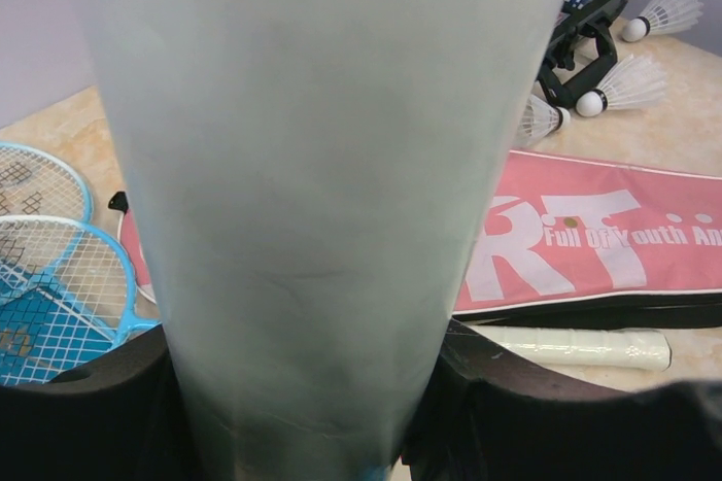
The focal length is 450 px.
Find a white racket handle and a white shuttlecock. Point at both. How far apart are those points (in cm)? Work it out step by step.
White racket handle: at (548, 346), depth ≈ 33.6 cm
White shuttlecock: at (632, 87), depth ≈ 47.9 cm
Gap across the image ≈ 29.9 cm
Depth gap = 47.9 − 33.6 = 14.3 cm
Straight-line distance = √(gap across the image² + depth gap²) = √(29.9² + 14.3²) = 33.1 cm
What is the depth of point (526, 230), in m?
0.391
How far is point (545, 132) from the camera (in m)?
0.471
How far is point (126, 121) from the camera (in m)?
0.056
